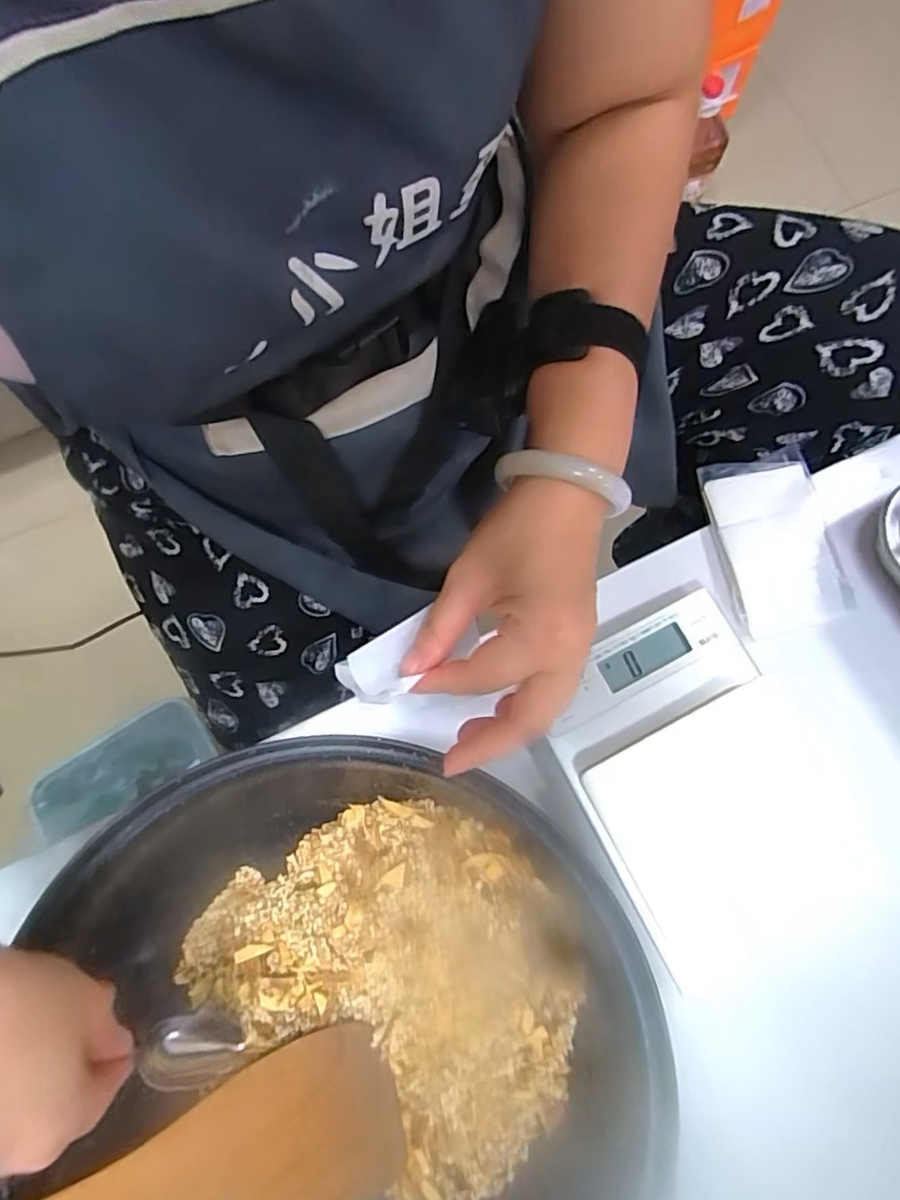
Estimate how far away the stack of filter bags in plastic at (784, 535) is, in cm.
43.8
